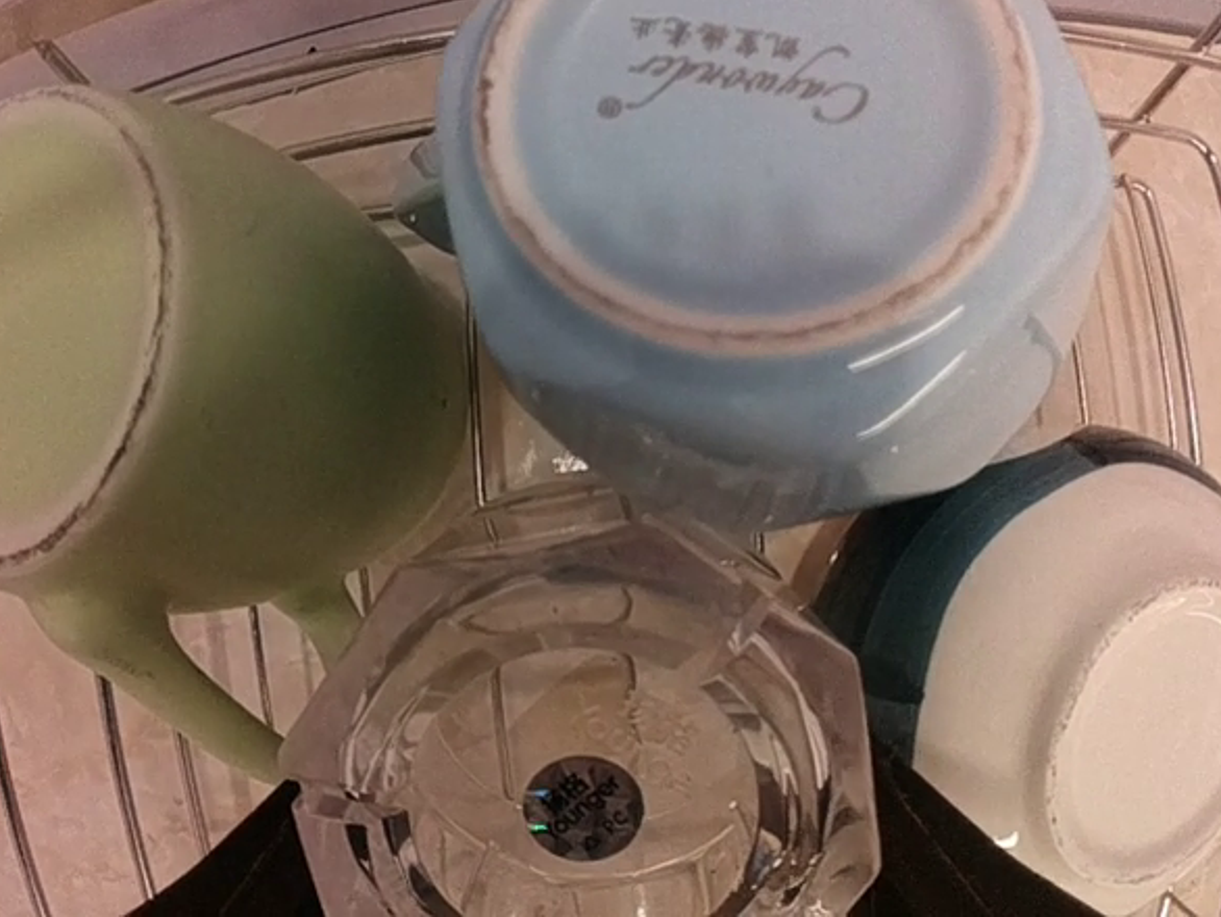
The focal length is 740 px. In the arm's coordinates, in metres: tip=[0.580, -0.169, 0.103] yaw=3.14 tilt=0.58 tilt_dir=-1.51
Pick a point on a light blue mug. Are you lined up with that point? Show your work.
Light blue mug: pixel (778, 165)
Spot straight below the gripper: (596, 782)
Offset right in the picture ≈ 0.019 m
Offset up in the picture ≈ 0.065 m
Picture right, in the arm's axes = (cos(yaw), sin(yaw)) = (cos(3.14), sin(3.14)) = (-1.000, 0.002)
Picture up, in the arm's axes = (-sin(yaw), cos(yaw)) = (-0.002, -1.000)
Move = offset right · picture right + offset up · picture up = 0.019 · (-1.000, 0.002) + 0.065 · (-0.002, -1.000) = (-0.019, -0.065) m
Target = tip + move = (0.580, -0.169) + (-0.019, -0.065) = (0.561, -0.234) m
Length of the move = √((-0.019)² + (-0.065)²) = 0.068 m
Lined up (within 0.02 m)? 0.068 ≥ 0.02, so no
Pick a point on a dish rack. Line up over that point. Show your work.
Dish rack: pixel (1176, 36)
Spot straight below the gripper: (596, 782)
Offset right in the picture ≈ 0.226 m
Offset up in the picture ≈ 0.200 m
Picture right, in the arm's axes = (cos(yaw), sin(yaw)) = (cos(3.14), sin(3.14)) = (-1.000, 0.002)
Picture up, in the arm's axes = (-sin(yaw), cos(yaw)) = (-0.002, -1.000)
Move = offset right · picture right + offset up · picture up = 0.226 · (-1.000, 0.002) + 0.200 · (-0.002, -1.000) = (-0.226, -0.200) m
Target = tip + move = (0.580, -0.169) + (-0.226, -0.200) = (0.354, -0.369) m
Length of the move = √((-0.226)² + (-0.200)²) = 0.302 m
Already lined up (within 0.02 m)? 0.302 ≥ 0.02, so no
